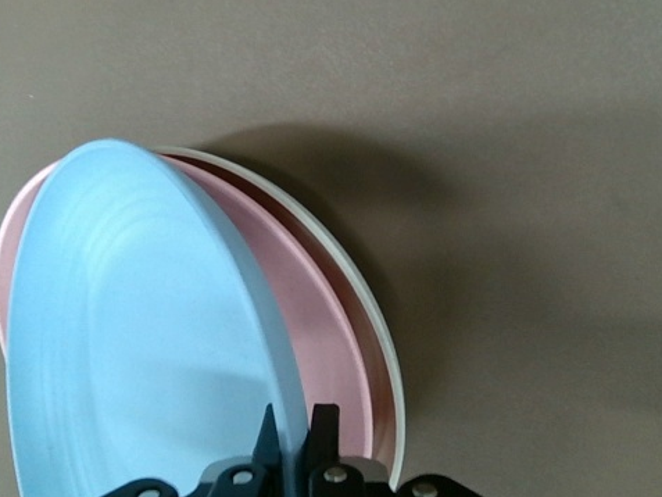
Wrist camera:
the spot at pixel <118, 474> z distance from camera ... 22.3 centimeters
the spot at pixel <167, 292> z distance from camera ... 19.6 centimeters
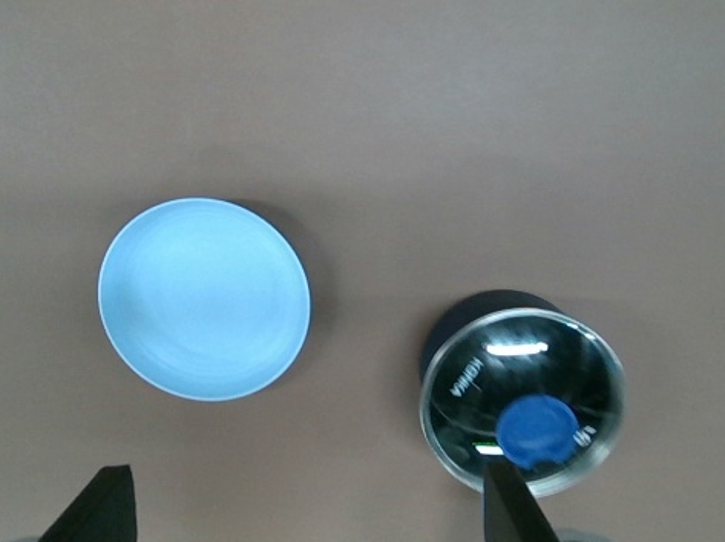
the spot at pixel <325, 535> z distance from camera ... 63.2 centimeters
the spot at pixel <19, 348> z distance from camera ... 58.8 centimeters
